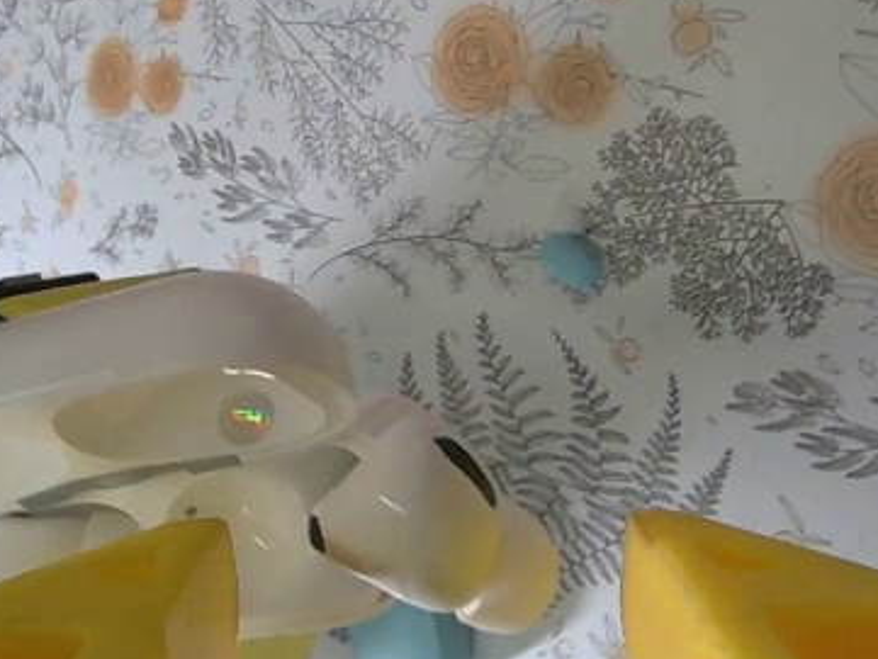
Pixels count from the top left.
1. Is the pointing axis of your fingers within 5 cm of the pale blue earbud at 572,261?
nope
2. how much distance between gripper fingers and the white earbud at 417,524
around 0.7 cm
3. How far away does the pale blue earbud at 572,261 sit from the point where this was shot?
around 31.1 cm
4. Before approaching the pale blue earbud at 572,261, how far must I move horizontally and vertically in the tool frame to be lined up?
right 5.1 cm, then down 7.8 cm
